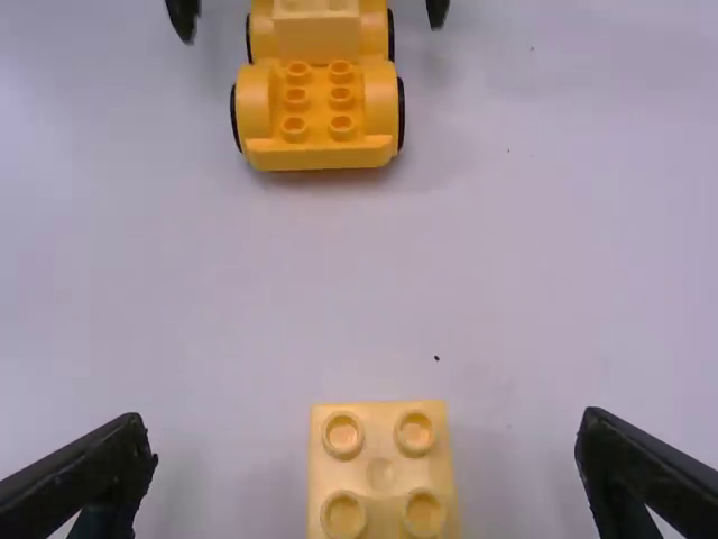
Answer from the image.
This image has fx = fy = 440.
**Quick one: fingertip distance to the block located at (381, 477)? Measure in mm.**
10 millimetres

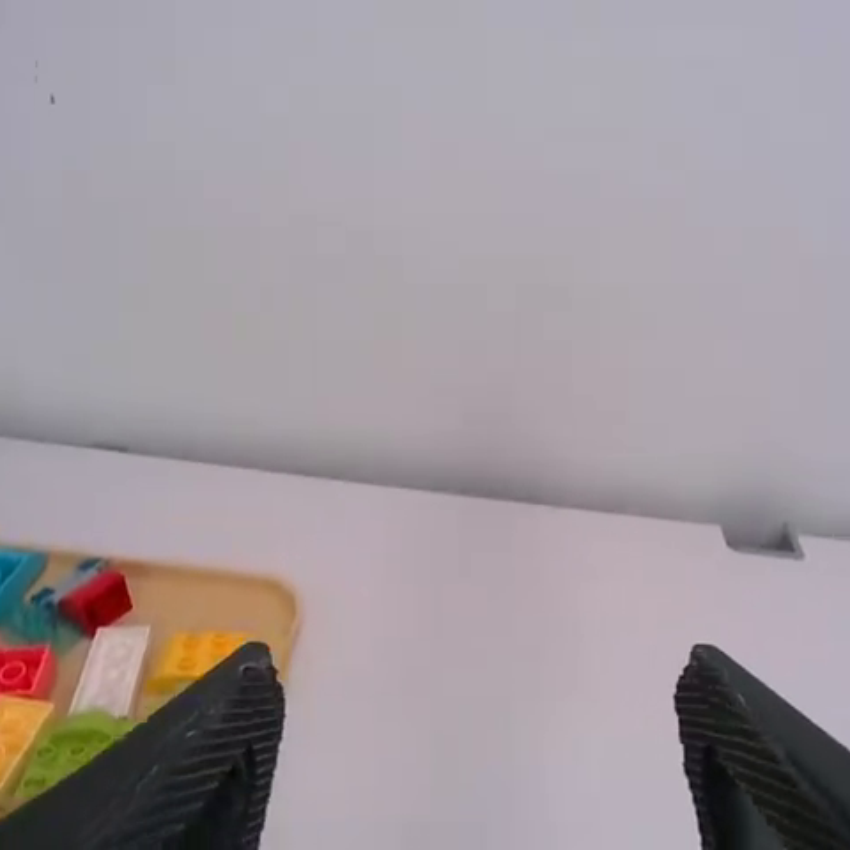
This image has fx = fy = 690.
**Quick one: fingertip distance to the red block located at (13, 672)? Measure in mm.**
418 millimetres

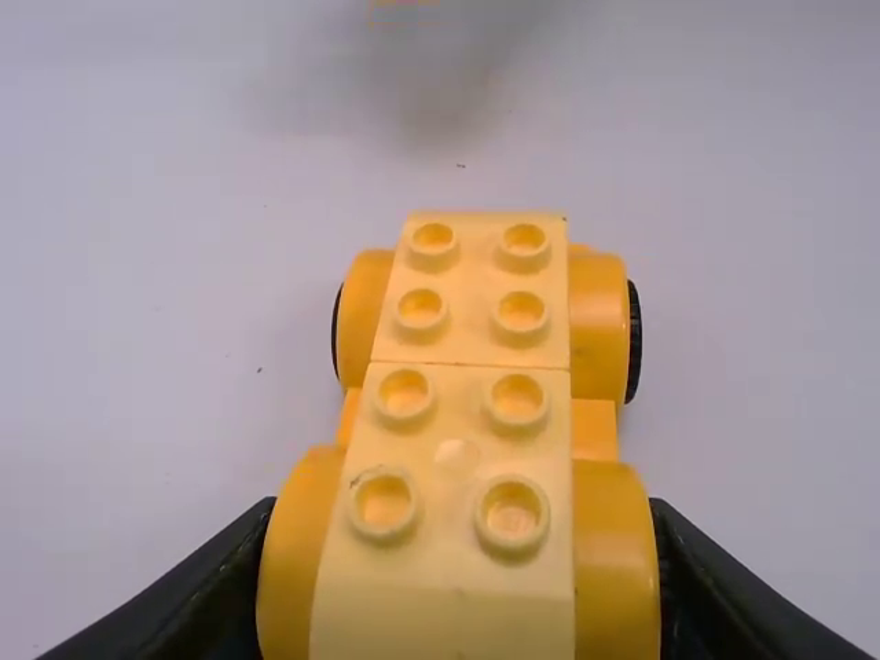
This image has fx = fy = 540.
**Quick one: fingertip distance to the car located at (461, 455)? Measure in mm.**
27 millimetres

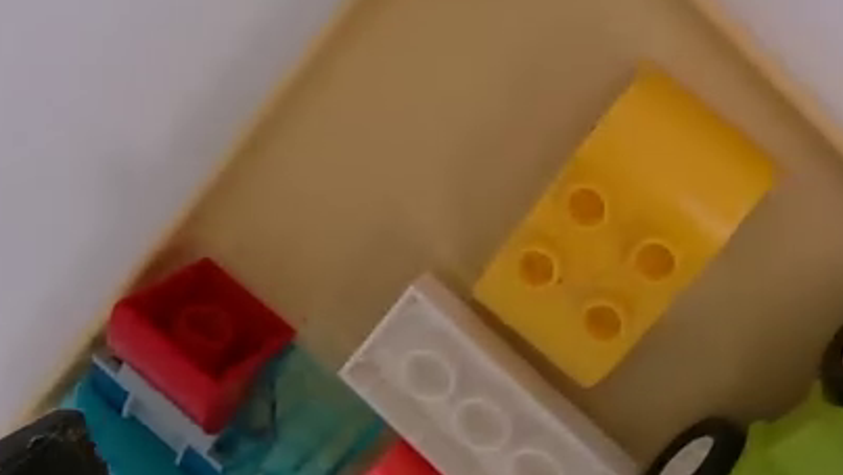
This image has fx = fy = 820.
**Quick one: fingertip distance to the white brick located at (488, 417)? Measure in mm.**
86 millimetres

